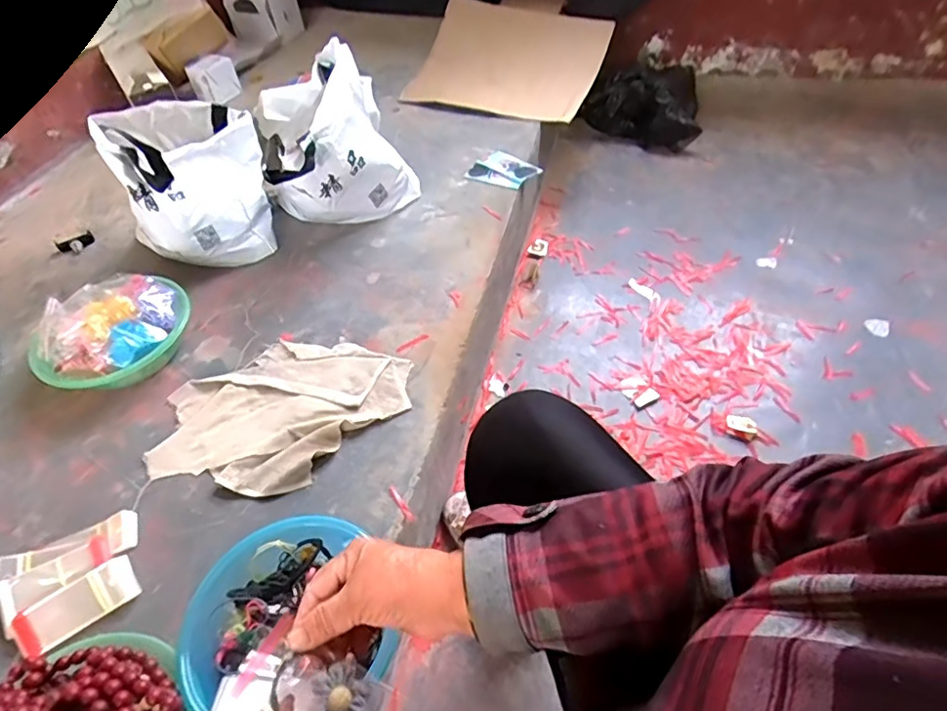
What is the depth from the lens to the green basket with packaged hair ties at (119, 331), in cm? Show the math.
Edges: (33, 331), (184, 331)
True span across the view ≈ 24.7 cm
Apparent span = 184 − 33 = 151 px
Focal length ≈ 550 px
Distance from the camera = focal length × true span / apparent span = 550 × 24.7 / 151 = 90.0 cm
